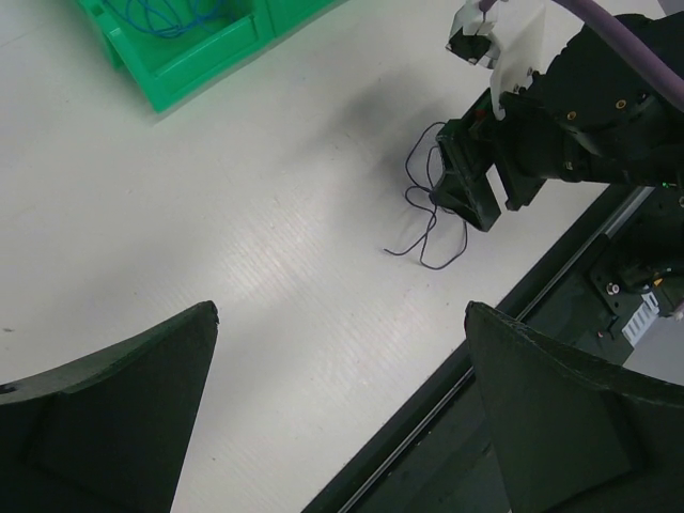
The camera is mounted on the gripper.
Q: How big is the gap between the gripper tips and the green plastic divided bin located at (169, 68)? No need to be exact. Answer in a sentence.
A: Measured from the fingertips, the green plastic divided bin located at (169, 68) is 26 cm away.
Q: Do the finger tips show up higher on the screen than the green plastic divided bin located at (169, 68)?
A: No.
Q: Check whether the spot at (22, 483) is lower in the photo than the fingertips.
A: Yes.
